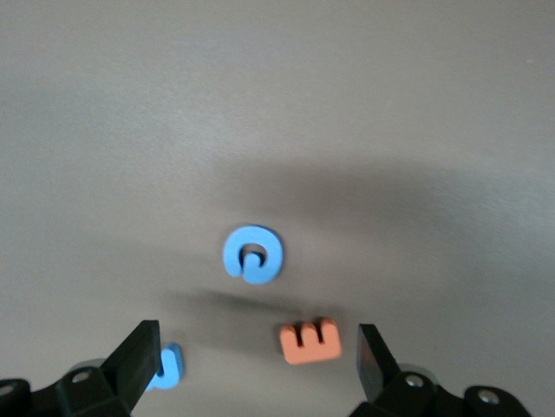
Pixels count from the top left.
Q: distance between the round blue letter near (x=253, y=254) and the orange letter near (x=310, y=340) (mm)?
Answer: Approx. 57 millimeters.
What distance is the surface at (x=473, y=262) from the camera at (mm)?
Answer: Approx. 181 millimeters.
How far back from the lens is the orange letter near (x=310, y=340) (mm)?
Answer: Approx. 186 millimeters.
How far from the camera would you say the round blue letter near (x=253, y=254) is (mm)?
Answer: Approx. 183 millimeters.
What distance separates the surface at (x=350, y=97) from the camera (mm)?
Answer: Approx. 175 millimeters.
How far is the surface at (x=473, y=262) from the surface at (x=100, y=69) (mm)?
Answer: Approx. 229 millimeters.
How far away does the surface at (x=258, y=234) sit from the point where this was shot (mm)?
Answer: Approx. 180 millimeters.
